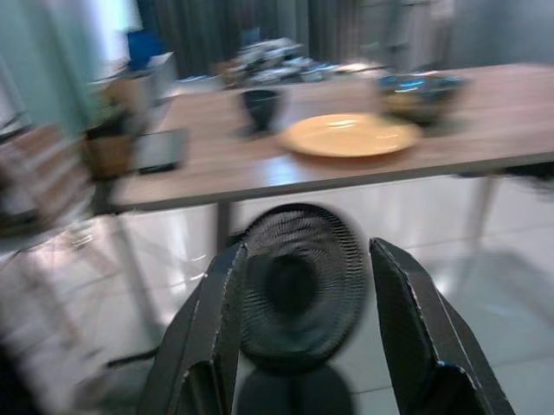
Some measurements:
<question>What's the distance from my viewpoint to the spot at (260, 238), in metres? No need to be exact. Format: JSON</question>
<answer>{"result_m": 0.61}</answer>
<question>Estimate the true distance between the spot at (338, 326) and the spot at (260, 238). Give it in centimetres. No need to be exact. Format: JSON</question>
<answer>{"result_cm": 22}</answer>
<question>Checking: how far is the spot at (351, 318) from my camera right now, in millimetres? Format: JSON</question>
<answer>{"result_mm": 649}</answer>
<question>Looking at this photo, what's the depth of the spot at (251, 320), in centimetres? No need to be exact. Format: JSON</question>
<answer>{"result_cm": 61}</answer>
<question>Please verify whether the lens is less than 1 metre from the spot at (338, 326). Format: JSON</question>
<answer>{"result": true}</answer>
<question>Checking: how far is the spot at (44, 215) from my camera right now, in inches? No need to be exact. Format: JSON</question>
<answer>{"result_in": 35}</answer>
